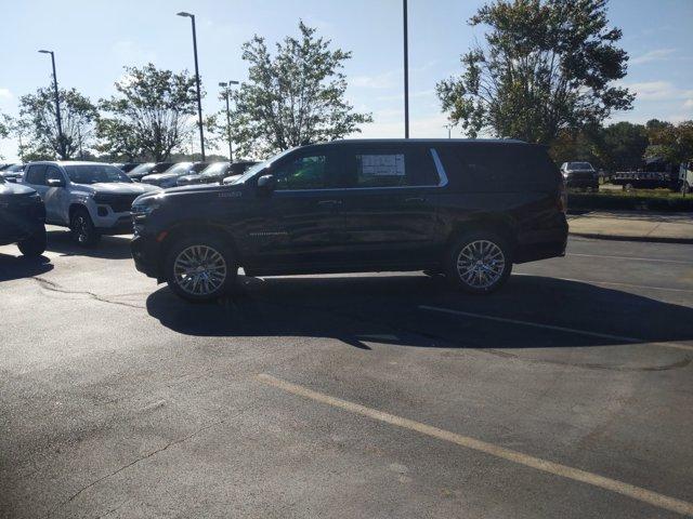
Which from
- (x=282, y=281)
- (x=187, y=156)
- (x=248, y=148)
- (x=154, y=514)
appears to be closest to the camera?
(x=154, y=514)

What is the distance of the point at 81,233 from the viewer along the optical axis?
1305 centimetres

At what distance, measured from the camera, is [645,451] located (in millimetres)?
3629

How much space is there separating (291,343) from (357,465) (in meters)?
2.50

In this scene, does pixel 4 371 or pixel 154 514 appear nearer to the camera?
pixel 154 514

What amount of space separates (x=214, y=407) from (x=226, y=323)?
2.37 metres

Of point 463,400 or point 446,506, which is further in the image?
point 463,400

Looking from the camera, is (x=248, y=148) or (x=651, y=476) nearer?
(x=651, y=476)

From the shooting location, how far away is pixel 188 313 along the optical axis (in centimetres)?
717

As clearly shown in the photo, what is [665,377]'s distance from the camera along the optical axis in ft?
16.1

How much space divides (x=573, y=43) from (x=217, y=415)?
930 inches

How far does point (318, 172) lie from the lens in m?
7.71

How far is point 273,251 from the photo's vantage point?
7.64 meters

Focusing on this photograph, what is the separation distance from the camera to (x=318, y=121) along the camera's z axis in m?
27.7

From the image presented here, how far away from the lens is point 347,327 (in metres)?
6.46

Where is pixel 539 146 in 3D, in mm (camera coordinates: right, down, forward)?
(2712, -1588, 8336)

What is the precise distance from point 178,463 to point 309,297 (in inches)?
175

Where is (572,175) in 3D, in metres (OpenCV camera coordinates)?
(12.74, -4.74, 33.53)

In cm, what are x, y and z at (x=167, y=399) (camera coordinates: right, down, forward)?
(-135, 106, 448)

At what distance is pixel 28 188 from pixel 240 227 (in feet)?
20.6

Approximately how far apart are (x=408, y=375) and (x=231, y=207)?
3661 mm

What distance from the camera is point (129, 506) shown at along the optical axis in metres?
3.08

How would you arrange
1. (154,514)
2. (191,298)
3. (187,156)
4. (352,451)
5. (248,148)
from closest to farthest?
1. (154,514)
2. (352,451)
3. (191,298)
4. (248,148)
5. (187,156)
